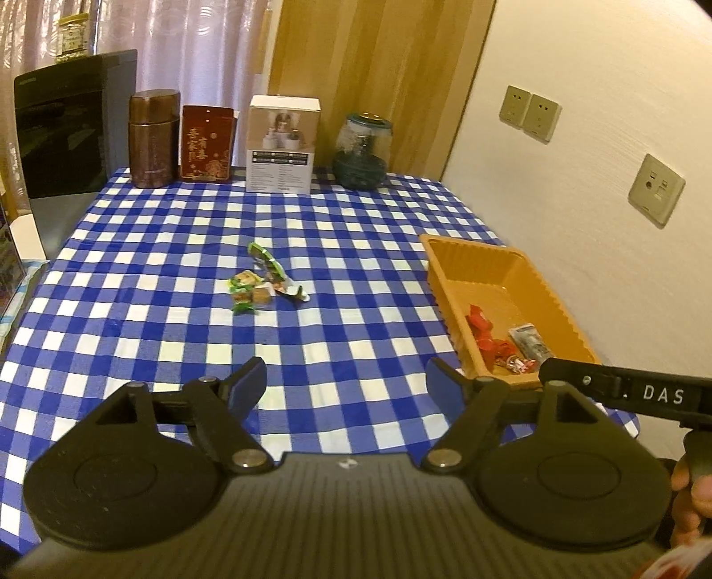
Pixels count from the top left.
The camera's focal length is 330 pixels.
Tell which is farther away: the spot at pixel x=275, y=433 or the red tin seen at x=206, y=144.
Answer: the red tin seen at x=206, y=144
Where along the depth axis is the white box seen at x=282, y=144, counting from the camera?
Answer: About 59.3 cm from the camera.
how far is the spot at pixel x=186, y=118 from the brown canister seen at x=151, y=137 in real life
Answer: I'd say 8.0 cm.
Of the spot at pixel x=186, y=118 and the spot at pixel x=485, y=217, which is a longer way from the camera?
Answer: The spot at pixel x=485, y=217 sits farther back.
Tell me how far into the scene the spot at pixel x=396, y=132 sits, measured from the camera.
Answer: About 77.8 cm from the camera.
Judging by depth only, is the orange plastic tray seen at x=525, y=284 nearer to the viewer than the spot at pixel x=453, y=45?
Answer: Yes
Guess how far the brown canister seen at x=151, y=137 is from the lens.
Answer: Somewhere near 52.4 cm.
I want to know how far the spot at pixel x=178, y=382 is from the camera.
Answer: It's 30.0 cm away.
